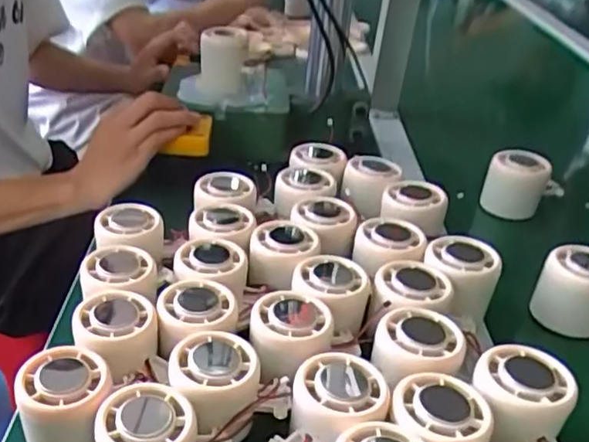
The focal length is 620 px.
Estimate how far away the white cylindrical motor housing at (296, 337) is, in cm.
41.7
